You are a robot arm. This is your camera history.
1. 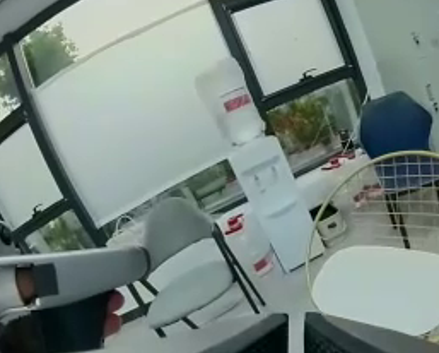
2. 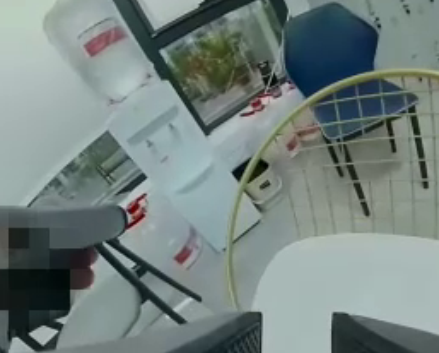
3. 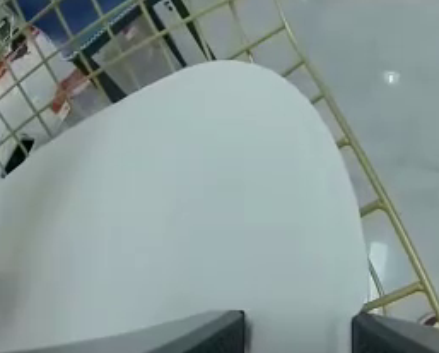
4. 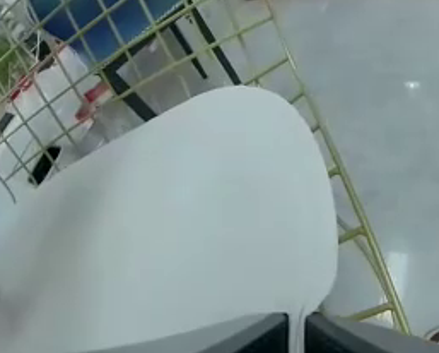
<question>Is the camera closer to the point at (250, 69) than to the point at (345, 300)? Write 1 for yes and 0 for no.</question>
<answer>0</answer>
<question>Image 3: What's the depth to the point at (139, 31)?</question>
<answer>1.25 m</answer>
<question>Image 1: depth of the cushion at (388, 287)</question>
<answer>0.53 m</answer>
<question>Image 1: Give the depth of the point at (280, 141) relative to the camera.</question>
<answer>2.10 m</answer>
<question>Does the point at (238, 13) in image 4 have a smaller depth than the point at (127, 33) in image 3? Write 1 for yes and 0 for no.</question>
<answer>0</answer>
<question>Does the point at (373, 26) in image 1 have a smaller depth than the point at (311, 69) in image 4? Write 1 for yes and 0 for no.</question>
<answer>0</answer>
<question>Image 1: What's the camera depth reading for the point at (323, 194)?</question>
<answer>1.80 m</answer>
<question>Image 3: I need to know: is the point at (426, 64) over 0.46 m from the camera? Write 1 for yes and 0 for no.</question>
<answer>1</answer>
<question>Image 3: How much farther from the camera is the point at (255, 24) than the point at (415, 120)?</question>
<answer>0.56 m</answer>
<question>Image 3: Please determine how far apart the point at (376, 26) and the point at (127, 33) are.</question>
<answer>1.14 m</answer>
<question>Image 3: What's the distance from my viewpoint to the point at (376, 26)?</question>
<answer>0.81 m</answer>
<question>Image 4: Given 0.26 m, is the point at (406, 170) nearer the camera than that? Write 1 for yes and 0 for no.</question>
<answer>0</answer>
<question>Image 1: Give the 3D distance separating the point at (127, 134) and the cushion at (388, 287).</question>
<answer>2.02 m</answer>
